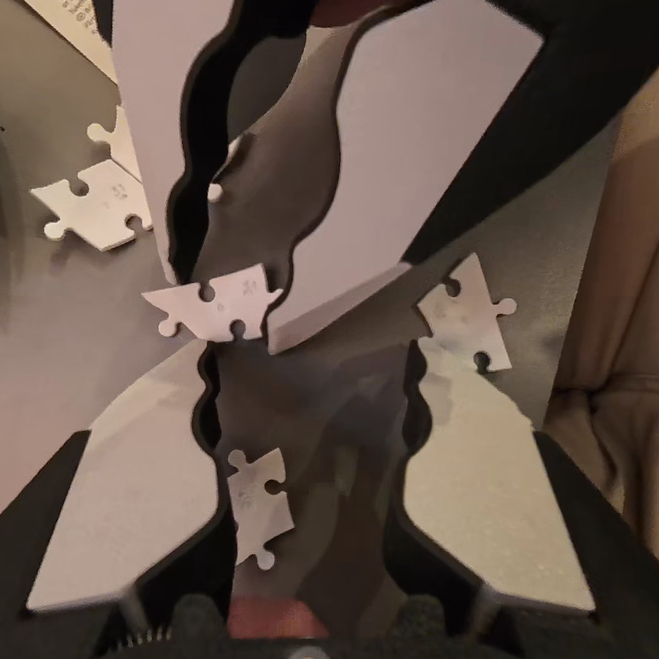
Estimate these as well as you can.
<question>Depth to point (321, 135), please. In centimeters, please. Just the number.</question>
<answer>15.5</answer>
<question>How far does point (523, 240) sit from point (484, 297)? In centimeters, please. Just the number.</question>
<answer>2.5</answer>
<question>what is distance of point (523, 240) to the camera
In centimeters, please. Just the number.</question>
<answer>15.6</answer>
<question>point (279, 581) or point (575, 178) nearer to camera</question>
<answer>point (279, 581)</answer>
<question>How far away does point (484, 297) sit from the point where this was shot? In centimeters, please. Just the number.</question>
<answer>15.1</answer>
<question>how far away is point (241, 399) from point (279, 581)
In centimeters, please. Just the number.</question>
<answer>6.2</answer>
<question>What's the spatial distance between point (232, 341) and point (575, 178)? In centimeters, please. Just the number.</question>
<answer>13.2</answer>
